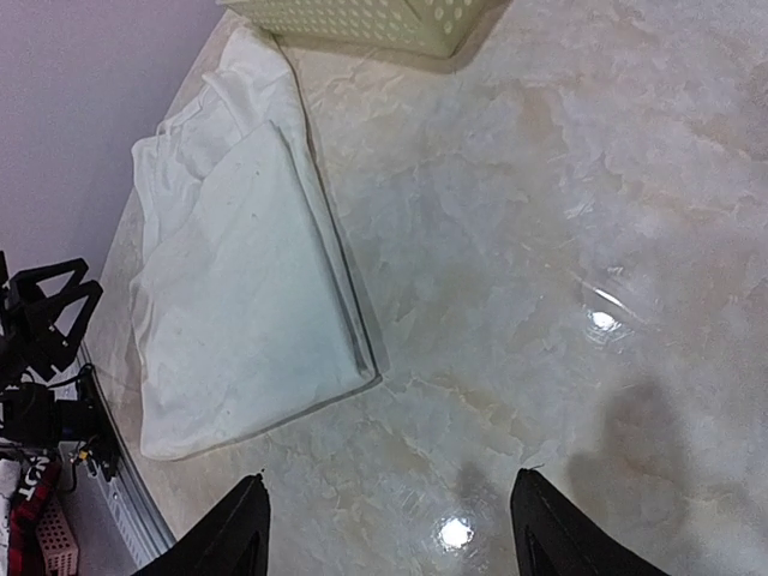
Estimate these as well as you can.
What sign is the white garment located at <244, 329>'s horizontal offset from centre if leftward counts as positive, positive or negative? positive
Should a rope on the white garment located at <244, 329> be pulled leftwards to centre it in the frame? no
